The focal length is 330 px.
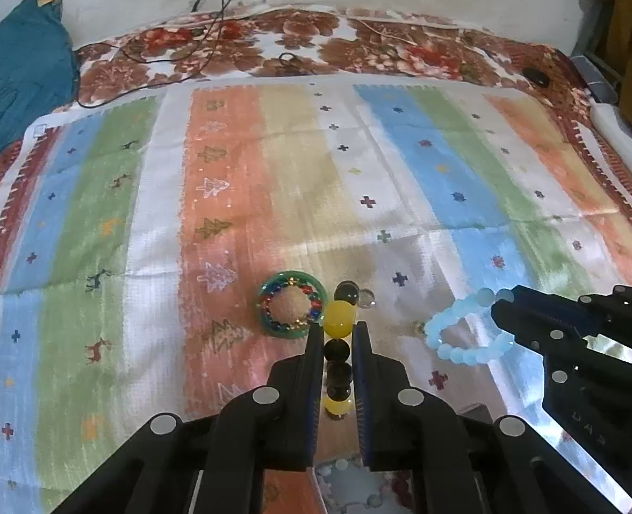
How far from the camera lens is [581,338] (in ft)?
0.368

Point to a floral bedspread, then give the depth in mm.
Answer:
[331,44], 675 mm

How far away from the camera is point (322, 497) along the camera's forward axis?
0.217 meters

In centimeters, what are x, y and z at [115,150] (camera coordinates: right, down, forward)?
(-32.3, -16.7, 43.7)

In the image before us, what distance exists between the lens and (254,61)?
62.6 cm

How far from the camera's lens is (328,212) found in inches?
15.43

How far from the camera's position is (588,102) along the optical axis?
0.704 m

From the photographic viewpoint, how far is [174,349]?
28.3 cm

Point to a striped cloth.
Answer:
(278,168)

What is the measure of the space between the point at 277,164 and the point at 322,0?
64.7cm

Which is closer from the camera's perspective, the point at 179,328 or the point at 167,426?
the point at 167,426

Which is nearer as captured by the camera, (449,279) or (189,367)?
(189,367)

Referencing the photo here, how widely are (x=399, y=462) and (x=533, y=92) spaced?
1009 millimetres

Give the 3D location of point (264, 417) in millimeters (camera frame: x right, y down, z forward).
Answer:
(-12, 38, 71)

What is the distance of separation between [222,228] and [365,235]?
0.165 m

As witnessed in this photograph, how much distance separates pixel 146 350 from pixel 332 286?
0.199 m

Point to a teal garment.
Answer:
(9, 77)

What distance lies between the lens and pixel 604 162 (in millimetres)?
586

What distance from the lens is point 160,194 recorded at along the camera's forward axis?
38.9 centimetres

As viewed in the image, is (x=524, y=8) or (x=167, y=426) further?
(x=524, y=8)
